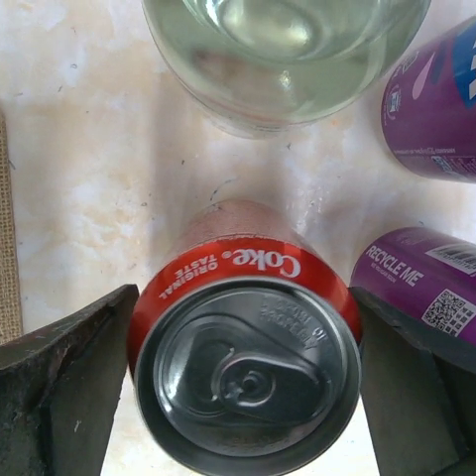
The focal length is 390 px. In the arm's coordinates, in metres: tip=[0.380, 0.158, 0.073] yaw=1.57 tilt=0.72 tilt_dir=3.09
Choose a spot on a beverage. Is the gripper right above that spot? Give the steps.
Beverage: pixel (245, 327)
Going straight down, the gripper lands at: (243, 294)
Error right in the picture ≈ -0.001 m
Error up in the picture ≈ 0.008 m (measured parallel to the ground, though from here the point appears below the landing spot)
Picture right, in the arm's axes = (cos(yaw), sin(yaw)) = (cos(1.57), sin(1.57)) = (0.001, 1.000)
Picture up, in the arm's axes = (-sin(yaw), cos(yaw)) = (-1.000, 0.001)
Move = error right * picture right + error up * picture up = -0.001 * (0.001, 1.000) + 0.008 * (-1.000, 0.001) = (-0.008, -0.001) m
Goal = tip + move = (0.380, 0.158) + (-0.008, -0.001) = (0.372, 0.157) m
Distance to move = sqrt((-0.008)^2 + (-0.001)^2) = 0.008 m
Lined up (within 0.02 m)? 0.008 < 0.02, so yes
